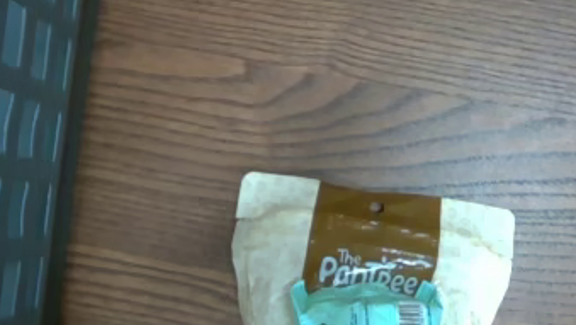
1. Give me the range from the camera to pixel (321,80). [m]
That's 0.322 metres.
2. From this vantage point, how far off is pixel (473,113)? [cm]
Pixel (473,113) sits about 30.7 centimetres away.
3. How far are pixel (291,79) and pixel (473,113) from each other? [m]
It's about 0.106 metres.
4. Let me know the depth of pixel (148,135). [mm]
Its depth is about 335 millimetres.
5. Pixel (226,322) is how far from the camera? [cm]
It's about 31.7 centimetres away.
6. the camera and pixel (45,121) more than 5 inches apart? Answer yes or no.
yes
